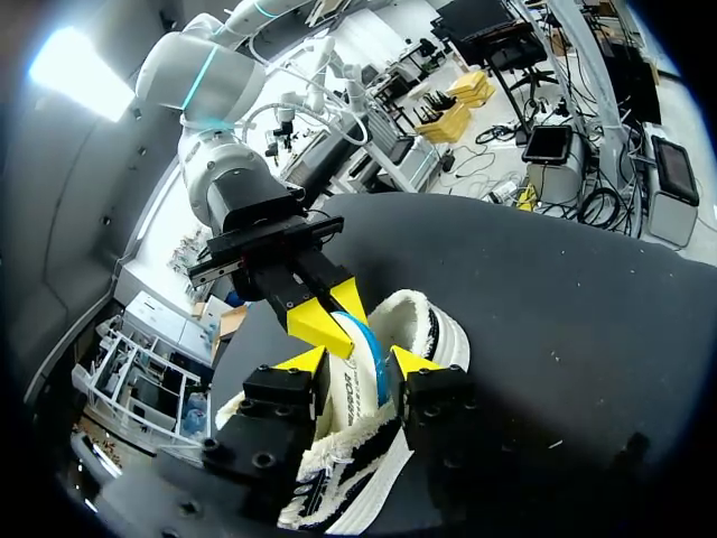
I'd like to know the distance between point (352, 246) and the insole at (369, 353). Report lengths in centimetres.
~24.9 centimetres

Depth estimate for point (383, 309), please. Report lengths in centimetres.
~15.9 centimetres

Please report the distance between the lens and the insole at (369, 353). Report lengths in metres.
~0.116 metres

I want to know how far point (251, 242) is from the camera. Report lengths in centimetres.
~14.9 centimetres

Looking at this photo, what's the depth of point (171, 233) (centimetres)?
~342.9 centimetres

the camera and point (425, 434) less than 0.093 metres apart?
yep

